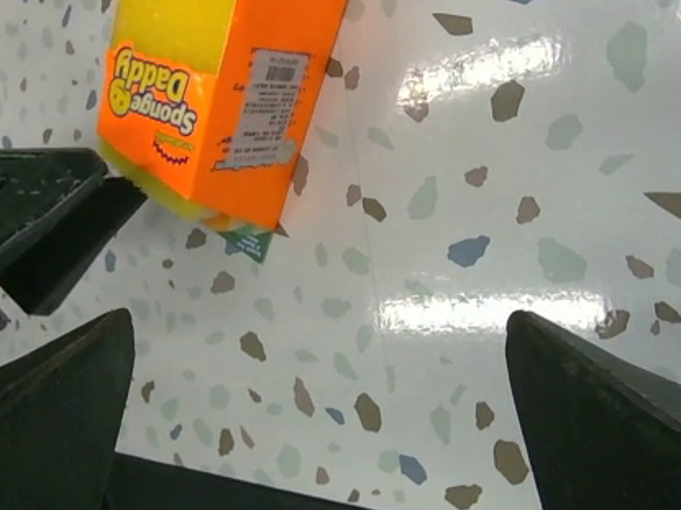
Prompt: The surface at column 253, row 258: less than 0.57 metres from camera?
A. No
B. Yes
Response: B.

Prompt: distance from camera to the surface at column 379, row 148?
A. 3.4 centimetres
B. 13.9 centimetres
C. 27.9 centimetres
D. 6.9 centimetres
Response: C.

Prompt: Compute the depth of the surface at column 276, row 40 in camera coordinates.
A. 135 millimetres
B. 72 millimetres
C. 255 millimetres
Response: C.

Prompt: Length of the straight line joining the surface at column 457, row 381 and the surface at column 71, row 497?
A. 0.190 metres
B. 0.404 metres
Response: A.

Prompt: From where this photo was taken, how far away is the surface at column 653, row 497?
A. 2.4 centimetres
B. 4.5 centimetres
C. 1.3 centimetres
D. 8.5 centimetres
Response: D.

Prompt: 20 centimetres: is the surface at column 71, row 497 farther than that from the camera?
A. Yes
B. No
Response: B.

